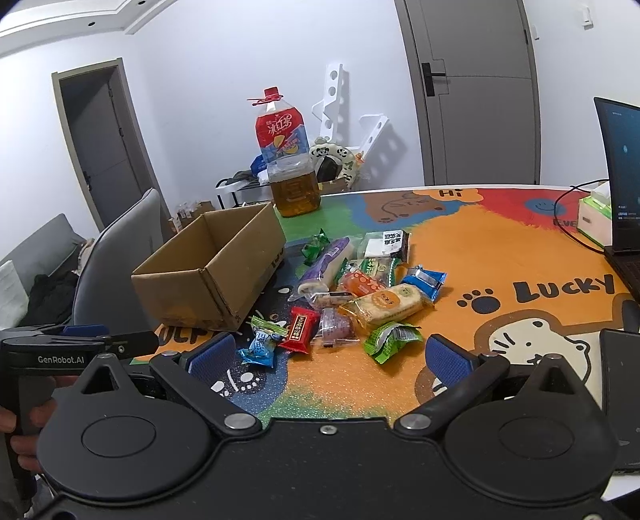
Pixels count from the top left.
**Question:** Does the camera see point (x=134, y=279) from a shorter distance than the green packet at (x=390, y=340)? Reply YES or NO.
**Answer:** NO

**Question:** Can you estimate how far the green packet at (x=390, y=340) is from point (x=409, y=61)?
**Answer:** 190.6 cm or so.

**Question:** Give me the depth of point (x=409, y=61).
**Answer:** Depth: 152.6 cm.

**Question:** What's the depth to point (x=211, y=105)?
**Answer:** Estimated at 205.5 cm.

